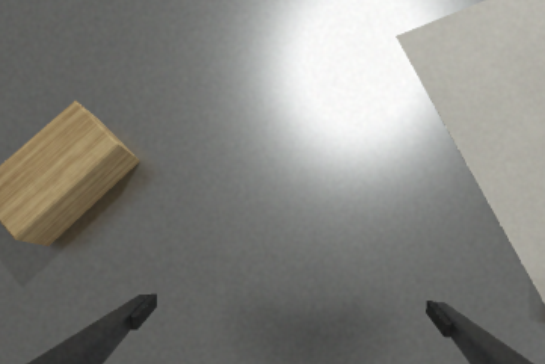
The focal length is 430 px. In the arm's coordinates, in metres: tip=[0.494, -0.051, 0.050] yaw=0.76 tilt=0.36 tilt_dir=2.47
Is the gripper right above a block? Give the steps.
Block: pixel (56, 177)
Where the gripper would land: (301, 301)
Gap right in the image ≈ -0.154 m
Gap up in the image ≈ 0.072 m
Image right, in the arm's axes = (cos(yaw), sin(yaw)) = (cos(0.76), sin(0.76)) = (0.725, 0.689)
Image up, in the arm's axes = (-sin(yaw), cos(yaw)) = (-0.689, 0.725)
Move = gap right × image right + gap up × image up = -0.154 × (0.725, 0.689) + 0.072 × (-0.689, 0.725) = (-0.161, -0.054) m
Goal = tip + move = (0.494, -0.051) + (-0.161, -0.054) = (0.333, -0.105) m
Length of the move = √((-0.161)² + (-0.054)²) = 0.170 m
Lined up (within 0.02 m)? 0.170 ≥ 0.02, so no
